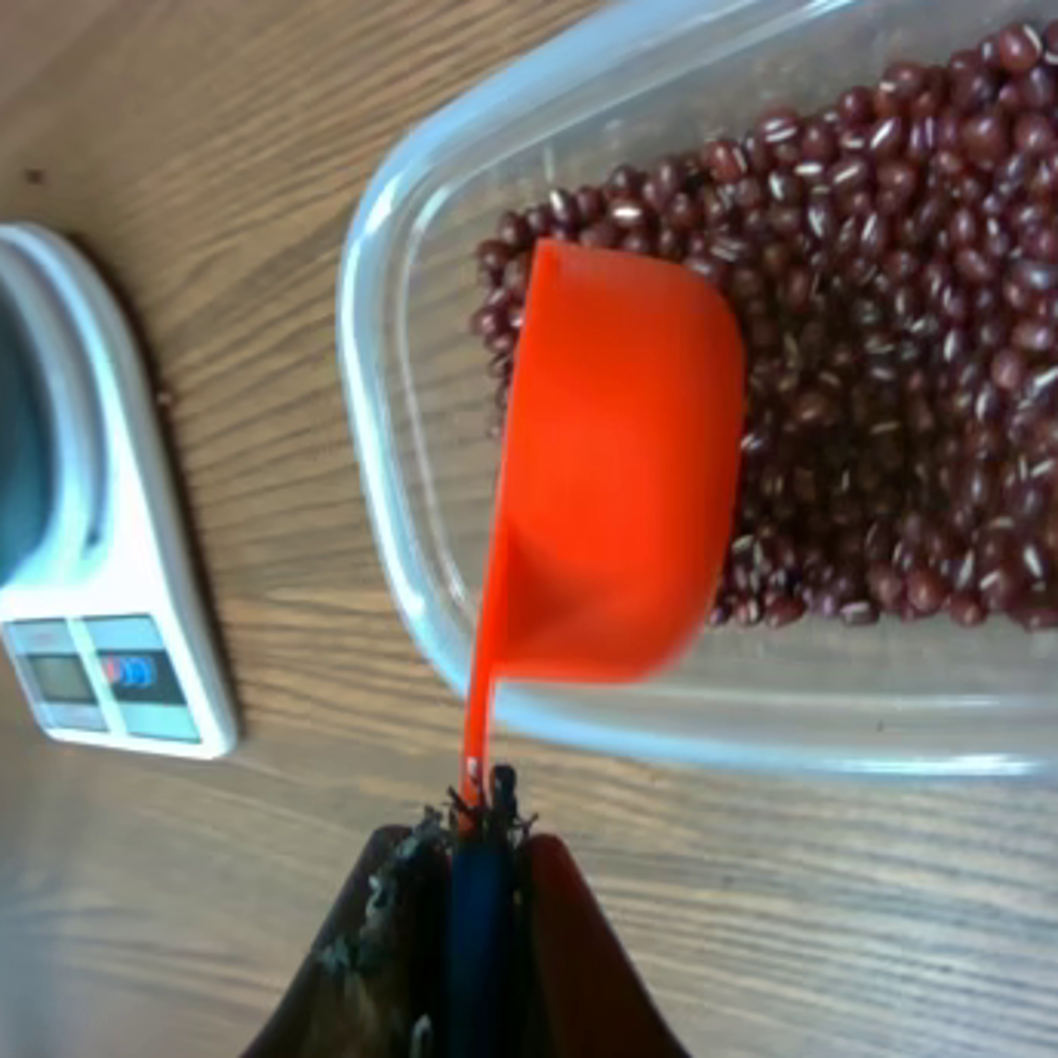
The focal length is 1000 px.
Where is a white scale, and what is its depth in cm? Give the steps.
Location: (99, 613)
Endpoints: (0, 224), (136, 748)
Apparent size = sqrt((136 - 0)^2 + (748 - 224)^2) = 541 px
Real size: about 21.6 cm
Depth = focal length * real size / apparent size = 1000 * 21.6 / 541 = 39.9 cm
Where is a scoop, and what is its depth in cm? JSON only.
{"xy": [625, 401], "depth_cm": 12.7}
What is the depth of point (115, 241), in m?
0.377
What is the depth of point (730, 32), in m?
0.144
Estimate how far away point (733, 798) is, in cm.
24.8
